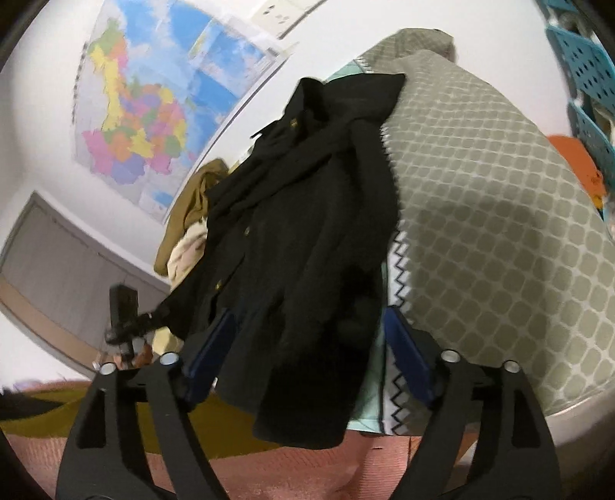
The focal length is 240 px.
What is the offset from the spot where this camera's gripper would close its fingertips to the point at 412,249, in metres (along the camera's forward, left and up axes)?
(0.003, -0.061, 0.036)

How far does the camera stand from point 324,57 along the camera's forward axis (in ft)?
1.202

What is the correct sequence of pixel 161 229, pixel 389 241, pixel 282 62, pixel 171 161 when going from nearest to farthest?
1. pixel 389 241
2. pixel 282 62
3. pixel 171 161
4. pixel 161 229

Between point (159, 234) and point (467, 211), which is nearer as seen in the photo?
point (467, 211)

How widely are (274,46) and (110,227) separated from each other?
1430 millimetres

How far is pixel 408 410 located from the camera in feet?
0.278

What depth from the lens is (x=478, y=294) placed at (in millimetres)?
88

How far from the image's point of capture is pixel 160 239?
1.116 m

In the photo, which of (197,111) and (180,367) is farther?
(197,111)

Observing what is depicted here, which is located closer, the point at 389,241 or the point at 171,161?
the point at 389,241

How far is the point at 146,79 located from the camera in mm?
400

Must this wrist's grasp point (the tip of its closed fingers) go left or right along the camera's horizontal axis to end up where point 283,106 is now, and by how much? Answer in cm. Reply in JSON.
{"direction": "left", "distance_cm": 5.9}

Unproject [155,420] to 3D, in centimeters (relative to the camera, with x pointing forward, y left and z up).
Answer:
(4.1, 4.1, -4.6)

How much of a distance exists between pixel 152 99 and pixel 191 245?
1.466 ft

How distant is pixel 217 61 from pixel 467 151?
0.545 m

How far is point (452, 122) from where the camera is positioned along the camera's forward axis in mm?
146

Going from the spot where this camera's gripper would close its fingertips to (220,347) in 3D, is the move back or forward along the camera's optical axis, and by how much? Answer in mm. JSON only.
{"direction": "back", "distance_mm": 41}

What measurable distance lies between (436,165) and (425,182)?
1.7cm

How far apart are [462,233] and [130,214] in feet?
4.317

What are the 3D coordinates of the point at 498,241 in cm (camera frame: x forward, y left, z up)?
(9.0, -9.4, 0.3)

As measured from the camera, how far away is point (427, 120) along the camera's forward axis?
6.72 inches

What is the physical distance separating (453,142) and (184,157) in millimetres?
740

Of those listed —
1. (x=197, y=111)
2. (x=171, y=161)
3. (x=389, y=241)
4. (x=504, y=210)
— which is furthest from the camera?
(x=171, y=161)

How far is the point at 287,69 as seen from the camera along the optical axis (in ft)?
1.315

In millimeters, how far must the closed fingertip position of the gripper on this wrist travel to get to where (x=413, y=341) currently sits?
64

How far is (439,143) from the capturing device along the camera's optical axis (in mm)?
150

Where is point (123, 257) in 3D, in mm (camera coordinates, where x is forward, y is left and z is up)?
(1342, 1349, -62)
